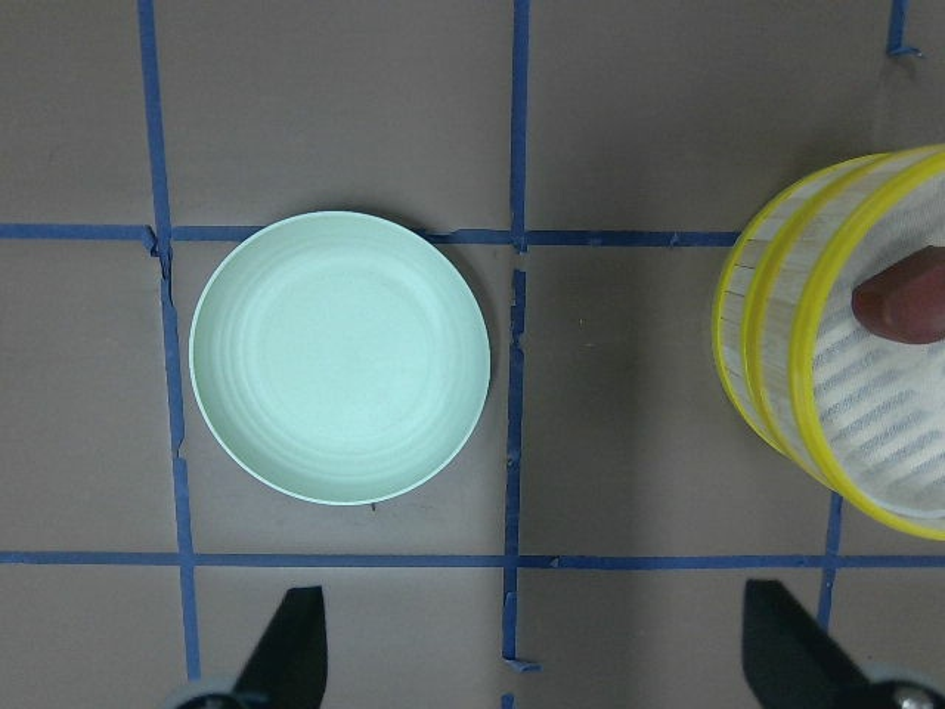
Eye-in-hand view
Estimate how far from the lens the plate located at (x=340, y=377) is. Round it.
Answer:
48 centimeters
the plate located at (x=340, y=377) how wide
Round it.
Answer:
20 centimeters
